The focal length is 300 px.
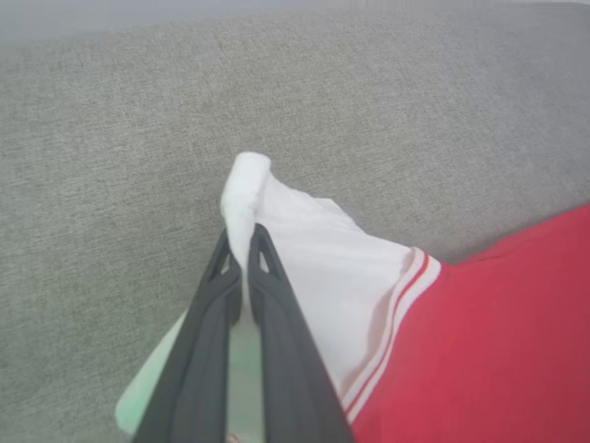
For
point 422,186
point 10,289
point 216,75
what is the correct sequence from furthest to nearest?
point 422,186, point 216,75, point 10,289

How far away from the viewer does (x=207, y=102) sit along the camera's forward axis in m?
0.182

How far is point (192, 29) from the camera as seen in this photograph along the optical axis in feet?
0.651

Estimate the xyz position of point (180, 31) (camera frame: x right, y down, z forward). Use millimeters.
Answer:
(-79, -133, 194)

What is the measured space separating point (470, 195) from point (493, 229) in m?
0.029

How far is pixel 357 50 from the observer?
0.239 meters

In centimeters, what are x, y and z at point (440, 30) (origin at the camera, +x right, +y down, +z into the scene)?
(13.4, -17.6, 28.3)

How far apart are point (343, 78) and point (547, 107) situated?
0.210 m

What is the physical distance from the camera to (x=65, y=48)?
0.165 meters

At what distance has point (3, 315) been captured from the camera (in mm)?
120

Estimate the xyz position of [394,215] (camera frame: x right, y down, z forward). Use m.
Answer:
(0.063, -0.004, 0.203)

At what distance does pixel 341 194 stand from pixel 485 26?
0.878 ft

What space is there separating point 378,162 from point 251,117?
0.090 meters

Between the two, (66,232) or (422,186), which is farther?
(422,186)

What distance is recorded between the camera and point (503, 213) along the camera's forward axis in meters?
0.236

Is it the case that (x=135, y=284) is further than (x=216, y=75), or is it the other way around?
(x=216, y=75)

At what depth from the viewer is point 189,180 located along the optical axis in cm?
16.4

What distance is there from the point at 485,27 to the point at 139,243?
0.376 metres

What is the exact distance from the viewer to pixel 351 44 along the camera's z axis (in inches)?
9.42

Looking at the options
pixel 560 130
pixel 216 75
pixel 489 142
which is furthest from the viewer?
pixel 560 130

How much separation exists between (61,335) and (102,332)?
0.018 meters

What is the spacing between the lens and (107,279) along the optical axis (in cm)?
13.9

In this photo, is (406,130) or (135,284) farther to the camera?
(406,130)
